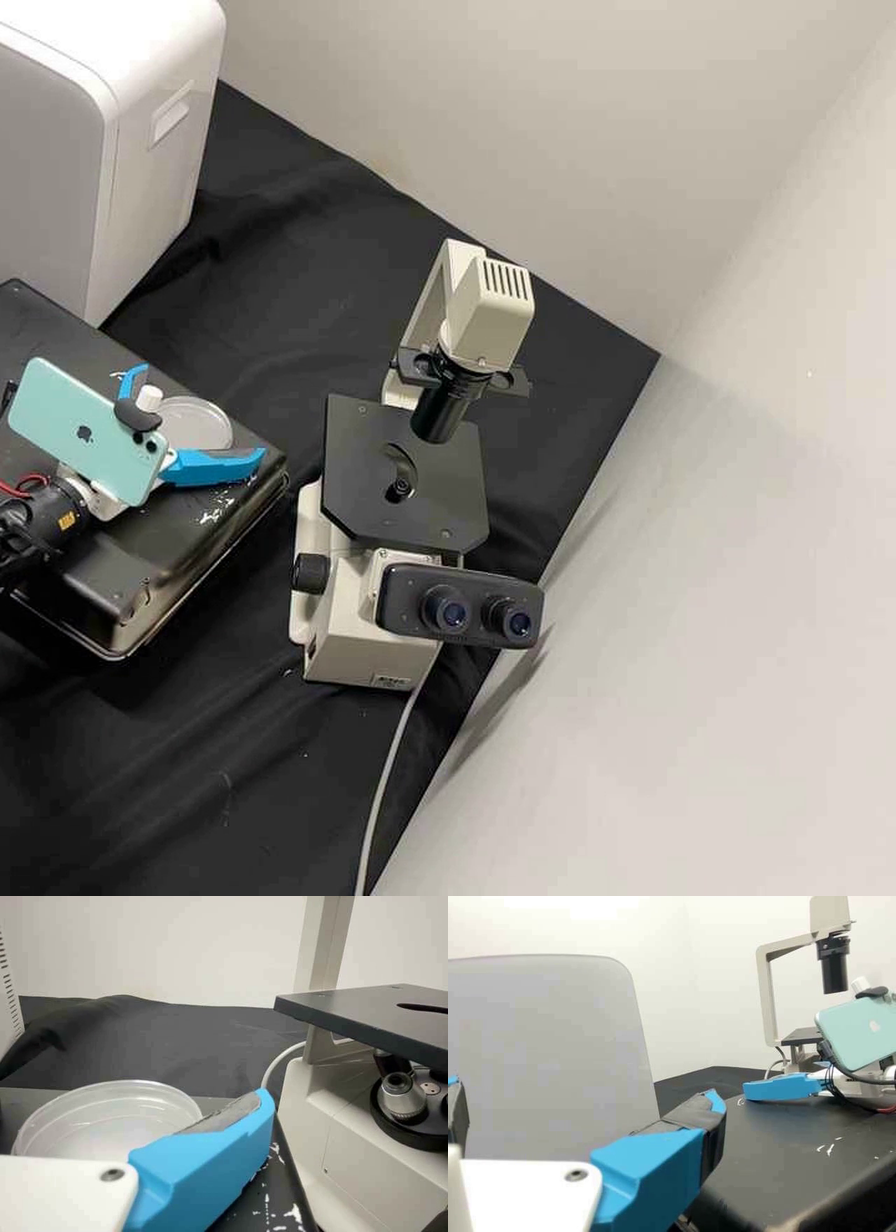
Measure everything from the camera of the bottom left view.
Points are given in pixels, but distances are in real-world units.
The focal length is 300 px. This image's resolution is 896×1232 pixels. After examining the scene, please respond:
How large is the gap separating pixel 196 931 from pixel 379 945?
0.601 m

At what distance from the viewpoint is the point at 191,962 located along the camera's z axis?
1.102 meters

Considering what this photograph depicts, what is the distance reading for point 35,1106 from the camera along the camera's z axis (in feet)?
0.684

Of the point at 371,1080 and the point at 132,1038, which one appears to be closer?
the point at 371,1080

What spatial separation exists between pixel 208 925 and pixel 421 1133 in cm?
99.0

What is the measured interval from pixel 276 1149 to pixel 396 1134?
0.380 ft

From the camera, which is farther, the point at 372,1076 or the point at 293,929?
the point at 293,929

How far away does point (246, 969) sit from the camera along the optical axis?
109.9cm

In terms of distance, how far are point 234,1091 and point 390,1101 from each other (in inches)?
12.96

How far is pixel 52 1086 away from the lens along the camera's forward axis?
50.5cm

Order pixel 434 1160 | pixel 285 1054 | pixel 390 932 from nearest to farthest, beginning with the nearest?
pixel 434 1160 → pixel 285 1054 → pixel 390 932

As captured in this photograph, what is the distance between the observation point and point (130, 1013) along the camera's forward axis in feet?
3.020

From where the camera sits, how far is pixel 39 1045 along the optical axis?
0.591m

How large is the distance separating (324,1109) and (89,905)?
1.095 meters

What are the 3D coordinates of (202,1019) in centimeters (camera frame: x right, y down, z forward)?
(-6.7, -13.0, 90.3)

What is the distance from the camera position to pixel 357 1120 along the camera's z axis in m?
0.267

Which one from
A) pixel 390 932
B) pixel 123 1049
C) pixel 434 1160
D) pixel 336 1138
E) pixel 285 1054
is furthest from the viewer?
pixel 390 932

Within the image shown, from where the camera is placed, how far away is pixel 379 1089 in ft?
0.864

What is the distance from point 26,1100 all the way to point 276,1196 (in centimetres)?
17.9

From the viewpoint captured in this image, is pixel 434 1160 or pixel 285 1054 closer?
pixel 434 1160

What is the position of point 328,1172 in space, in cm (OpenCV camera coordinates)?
(10.0, 10.5, 29.3)

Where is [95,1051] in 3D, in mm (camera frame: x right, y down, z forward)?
(-275, -24, 651)

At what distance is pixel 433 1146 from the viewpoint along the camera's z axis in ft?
0.722
